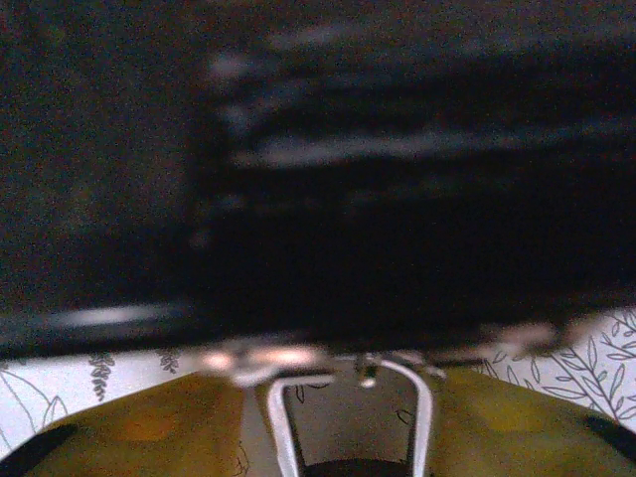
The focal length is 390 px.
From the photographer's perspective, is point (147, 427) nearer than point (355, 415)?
Yes

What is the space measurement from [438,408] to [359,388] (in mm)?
23

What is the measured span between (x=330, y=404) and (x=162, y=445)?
45 mm

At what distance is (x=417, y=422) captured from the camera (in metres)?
0.091

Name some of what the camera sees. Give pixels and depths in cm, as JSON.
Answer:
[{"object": "padlock", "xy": [425, 417], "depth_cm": 8.5}]

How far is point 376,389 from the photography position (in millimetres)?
95

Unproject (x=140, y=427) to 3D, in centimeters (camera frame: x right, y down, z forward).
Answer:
(-3.4, 3.5, 7.2)

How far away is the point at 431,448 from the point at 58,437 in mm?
71

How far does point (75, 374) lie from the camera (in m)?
0.099

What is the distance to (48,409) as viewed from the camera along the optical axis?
98mm

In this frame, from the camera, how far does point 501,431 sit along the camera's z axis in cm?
6.6

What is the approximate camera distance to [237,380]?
0.300 feet

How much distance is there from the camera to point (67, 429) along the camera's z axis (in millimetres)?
64

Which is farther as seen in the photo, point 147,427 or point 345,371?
point 345,371

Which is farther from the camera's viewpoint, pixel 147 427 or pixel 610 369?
pixel 610 369

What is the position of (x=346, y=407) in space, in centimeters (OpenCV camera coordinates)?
(0.6, 4.1, 9.5)

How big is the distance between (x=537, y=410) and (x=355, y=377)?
4.1 centimetres

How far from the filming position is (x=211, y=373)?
8.6cm
